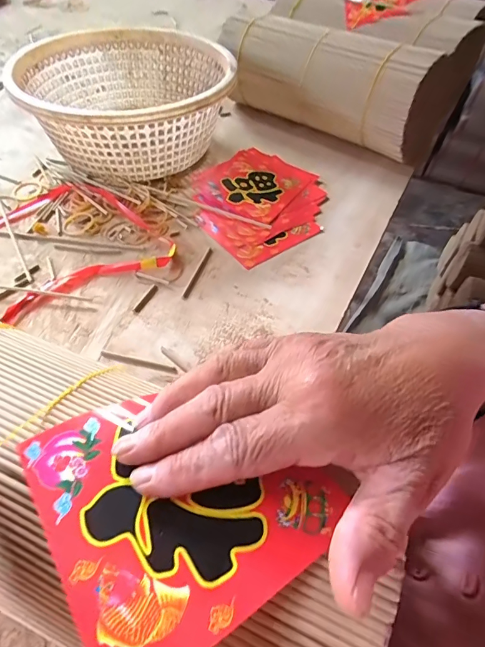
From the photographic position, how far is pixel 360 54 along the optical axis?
54.5cm

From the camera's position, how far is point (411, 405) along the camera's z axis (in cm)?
16.3

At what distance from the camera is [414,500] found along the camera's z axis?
5.88 inches

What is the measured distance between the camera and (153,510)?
0.171 metres

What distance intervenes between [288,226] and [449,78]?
1.114ft

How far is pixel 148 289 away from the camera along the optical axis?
0.426m

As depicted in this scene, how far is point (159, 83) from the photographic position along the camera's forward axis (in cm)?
64.0

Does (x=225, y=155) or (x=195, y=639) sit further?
(x=225, y=155)

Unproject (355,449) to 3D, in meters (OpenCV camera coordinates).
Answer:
(0.043, 0.048, 0.155)

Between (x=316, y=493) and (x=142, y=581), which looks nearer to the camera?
(x=142, y=581)

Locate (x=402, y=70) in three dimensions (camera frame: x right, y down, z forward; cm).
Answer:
(20.0, -31.7, 52.2)

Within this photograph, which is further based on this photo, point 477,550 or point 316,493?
point 477,550

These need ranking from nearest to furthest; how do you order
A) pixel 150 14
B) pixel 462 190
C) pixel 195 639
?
pixel 195 639 → pixel 150 14 → pixel 462 190

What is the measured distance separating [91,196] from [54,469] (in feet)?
1.365

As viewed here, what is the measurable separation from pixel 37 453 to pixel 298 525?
12.1cm

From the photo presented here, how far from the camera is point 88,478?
18.0 centimetres

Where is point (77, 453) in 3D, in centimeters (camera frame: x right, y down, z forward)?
(-7.6, 6.1, 18.7)

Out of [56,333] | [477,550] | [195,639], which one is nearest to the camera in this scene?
[195,639]

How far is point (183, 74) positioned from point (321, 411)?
62.4 centimetres

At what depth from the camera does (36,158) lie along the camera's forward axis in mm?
568

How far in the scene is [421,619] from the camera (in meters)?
0.216

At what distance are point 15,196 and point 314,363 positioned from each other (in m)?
0.510

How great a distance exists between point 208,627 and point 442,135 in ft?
7.753
